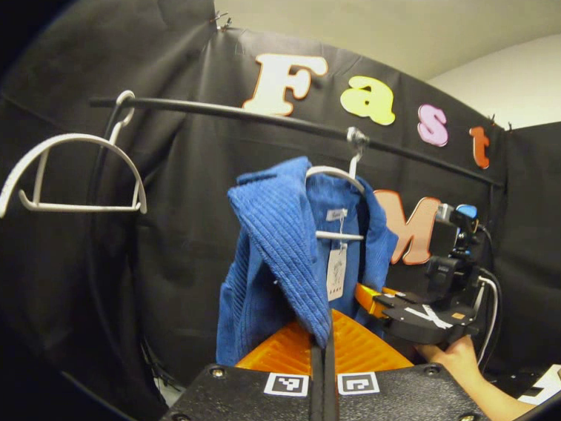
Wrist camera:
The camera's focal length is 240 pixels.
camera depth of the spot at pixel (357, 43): 61.5 inches
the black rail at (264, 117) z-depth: 12.2 inches
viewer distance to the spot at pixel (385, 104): 30.2 inches
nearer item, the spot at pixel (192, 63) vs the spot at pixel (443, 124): the spot at pixel (192, 63)
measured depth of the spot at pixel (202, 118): 27.0 inches
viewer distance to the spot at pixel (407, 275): 30.5 inches
